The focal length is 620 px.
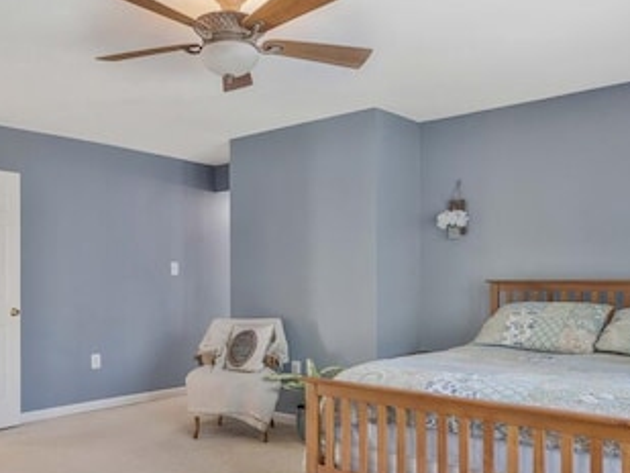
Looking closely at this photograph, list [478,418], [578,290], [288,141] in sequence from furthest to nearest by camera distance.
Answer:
[288,141] > [578,290] > [478,418]

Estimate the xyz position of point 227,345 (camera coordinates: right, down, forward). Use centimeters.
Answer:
(-71, 87, 480)

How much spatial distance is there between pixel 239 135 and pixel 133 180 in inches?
46.3

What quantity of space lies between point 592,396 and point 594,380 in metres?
0.31

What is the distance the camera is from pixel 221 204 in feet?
21.9

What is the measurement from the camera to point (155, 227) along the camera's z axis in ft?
19.3

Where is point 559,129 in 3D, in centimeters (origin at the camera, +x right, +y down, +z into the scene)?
(165, -71, 449)

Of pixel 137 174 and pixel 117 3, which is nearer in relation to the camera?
pixel 117 3

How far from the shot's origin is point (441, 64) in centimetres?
375

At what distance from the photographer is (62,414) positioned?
4.91 meters

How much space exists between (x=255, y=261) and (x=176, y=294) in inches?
50.5

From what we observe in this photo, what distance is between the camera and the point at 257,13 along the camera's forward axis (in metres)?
2.48

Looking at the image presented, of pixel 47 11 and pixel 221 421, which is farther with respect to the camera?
pixel 221 421

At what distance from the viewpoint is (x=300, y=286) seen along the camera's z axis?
195 inches

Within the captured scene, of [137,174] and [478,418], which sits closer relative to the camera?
[478,418]

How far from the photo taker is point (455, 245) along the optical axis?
4860mm

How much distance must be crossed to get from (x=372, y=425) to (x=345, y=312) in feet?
6.29

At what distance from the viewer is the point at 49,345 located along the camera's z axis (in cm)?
493

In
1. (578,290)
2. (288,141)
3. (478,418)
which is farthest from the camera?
(288,141)

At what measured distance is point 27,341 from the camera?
478 cm

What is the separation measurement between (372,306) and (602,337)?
1.49 metres

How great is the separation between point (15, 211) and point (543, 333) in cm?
388

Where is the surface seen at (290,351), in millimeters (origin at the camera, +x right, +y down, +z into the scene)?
(-213, 945, 4955)
